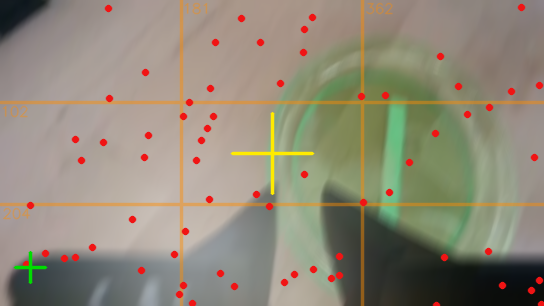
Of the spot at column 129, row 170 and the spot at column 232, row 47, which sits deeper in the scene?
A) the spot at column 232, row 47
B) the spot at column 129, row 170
A

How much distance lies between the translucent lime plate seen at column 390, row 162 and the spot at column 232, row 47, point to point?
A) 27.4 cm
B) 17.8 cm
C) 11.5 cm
C

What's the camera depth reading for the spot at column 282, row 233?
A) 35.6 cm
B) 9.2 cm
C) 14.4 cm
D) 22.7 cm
C

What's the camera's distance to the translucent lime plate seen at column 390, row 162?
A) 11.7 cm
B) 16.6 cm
B

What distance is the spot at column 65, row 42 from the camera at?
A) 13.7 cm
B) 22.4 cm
A

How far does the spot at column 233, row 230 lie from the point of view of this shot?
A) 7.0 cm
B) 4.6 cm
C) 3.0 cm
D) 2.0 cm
A

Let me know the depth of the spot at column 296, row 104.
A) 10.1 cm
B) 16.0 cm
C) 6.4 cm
B

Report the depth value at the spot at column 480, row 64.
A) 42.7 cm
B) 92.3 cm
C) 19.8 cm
C

